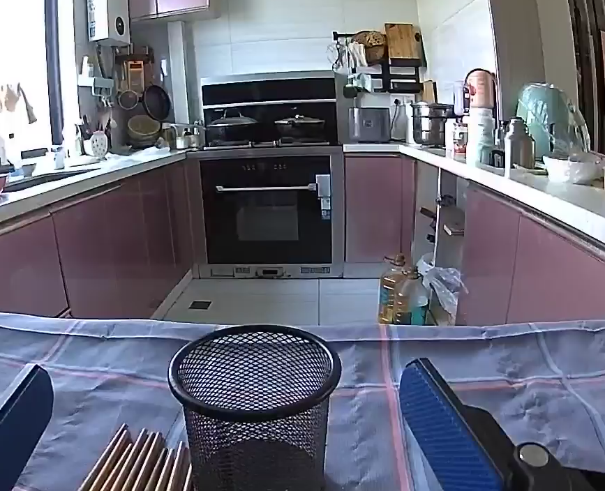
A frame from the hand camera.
### How far away does the surface at <518, 84> sit from the point where this was shot (cm)? Answer in a sentence.
The surface at <518, 84> appears at a camera distance of 162 centimeters.

### depth of the surface at <562, 130>
In cm, please. Answer in a sentence.
The range from the camera to the surface at <562, 130> is 140 centimeters.

### From this vantage point, how far off is the surface at <273, 234> (cm)? Answer in a sentence.
The z-distance from the camera to the surface at <273, 234> is 255 centimeters.

### Camera distance of the surface at <413, 32> (cm)? Answer in a sentence.
As far as I can tell, the surface at <413, 32> is 267 centimeters from the camera.

### Any idea how far the surface at <273, 234> is from the surface at <518, 84> (cm)? Answer in a sentence.
The actual distance between the surface at <273, 234> and the surface at <518, 84> is close to 161 centimeters.

### Camera-to-surface at <282, 254> range (cm)? Answer in a sentence.
The photo places the surface at <282, 254> at a depth of 259 centimeters.

